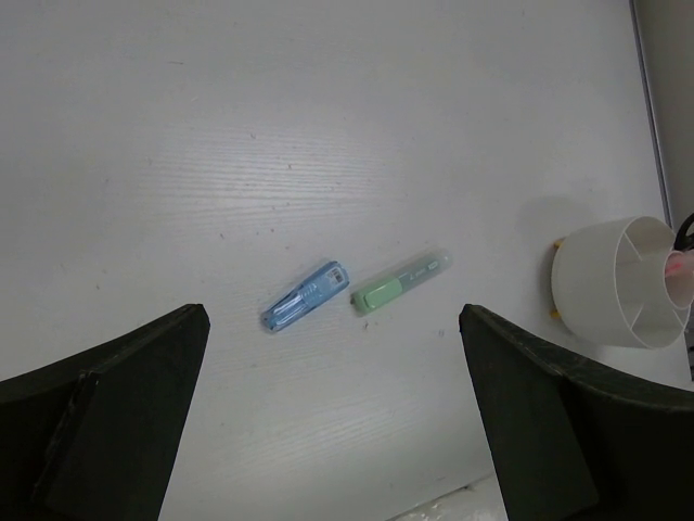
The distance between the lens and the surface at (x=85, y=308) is 30 centimeters.
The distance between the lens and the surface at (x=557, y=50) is 58 centimeters.
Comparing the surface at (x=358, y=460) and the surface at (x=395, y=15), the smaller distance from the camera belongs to the surface at (x=358, y=460).
